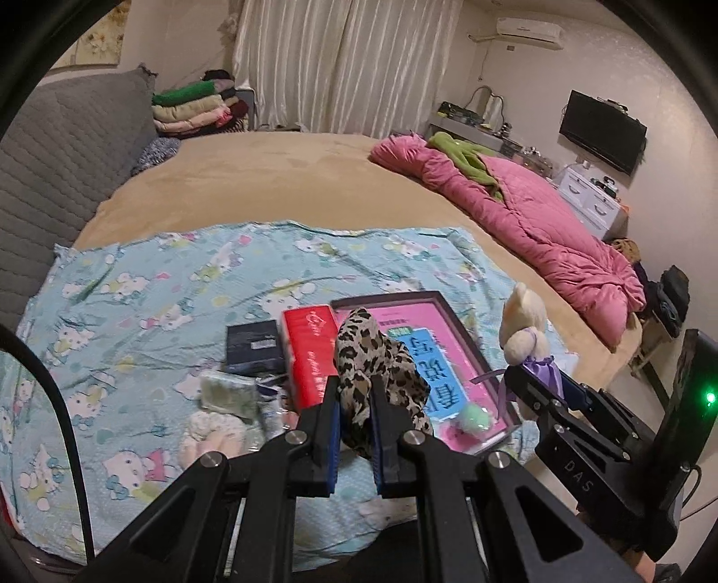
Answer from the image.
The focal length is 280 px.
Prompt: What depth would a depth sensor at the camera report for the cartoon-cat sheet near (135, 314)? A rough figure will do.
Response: about 0.39 metres

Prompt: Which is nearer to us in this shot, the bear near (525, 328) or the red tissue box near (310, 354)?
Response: the bear

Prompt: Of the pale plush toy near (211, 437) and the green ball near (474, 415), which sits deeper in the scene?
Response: the green ball

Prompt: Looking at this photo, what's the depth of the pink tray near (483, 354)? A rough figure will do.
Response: about 0.43 metres

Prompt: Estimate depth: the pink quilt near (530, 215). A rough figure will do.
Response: about 0.82 metres

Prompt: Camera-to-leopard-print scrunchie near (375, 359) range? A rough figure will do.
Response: about 0.13 metres

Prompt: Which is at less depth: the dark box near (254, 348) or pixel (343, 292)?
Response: the dark box near (254, 348)

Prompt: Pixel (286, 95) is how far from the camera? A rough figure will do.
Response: about 1.99 metres

